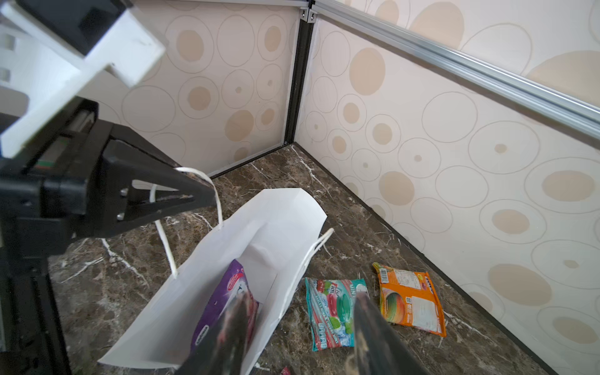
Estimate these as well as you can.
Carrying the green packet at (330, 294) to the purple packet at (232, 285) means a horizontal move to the left in the frame.
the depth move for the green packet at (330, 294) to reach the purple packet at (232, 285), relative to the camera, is closer
